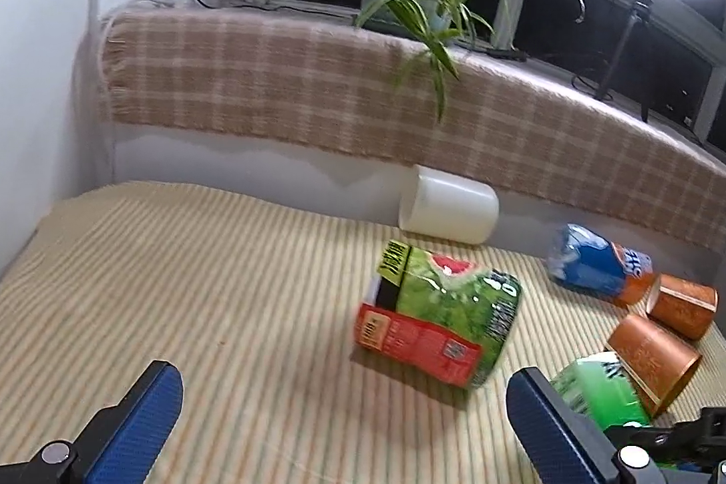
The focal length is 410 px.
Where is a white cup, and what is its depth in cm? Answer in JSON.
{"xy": [449, 213], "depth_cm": 41.3}
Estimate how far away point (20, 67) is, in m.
0.28
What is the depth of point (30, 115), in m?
0.32
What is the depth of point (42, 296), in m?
0.26
